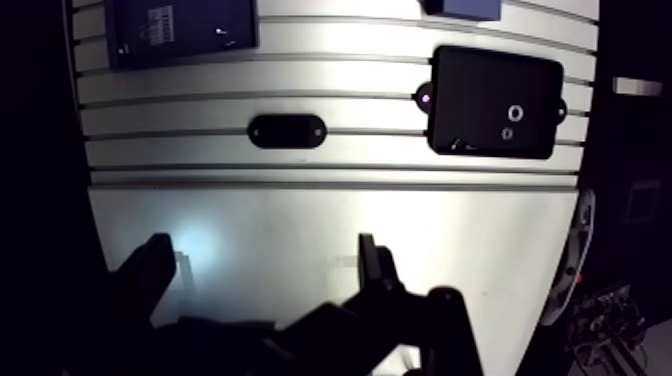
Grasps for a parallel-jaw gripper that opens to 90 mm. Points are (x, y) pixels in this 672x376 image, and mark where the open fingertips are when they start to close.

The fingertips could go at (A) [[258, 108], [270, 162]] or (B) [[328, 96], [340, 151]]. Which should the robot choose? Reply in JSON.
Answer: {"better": "A", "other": "misses"}

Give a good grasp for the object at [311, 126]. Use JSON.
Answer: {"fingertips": [[293, 109], [294, 156]]}

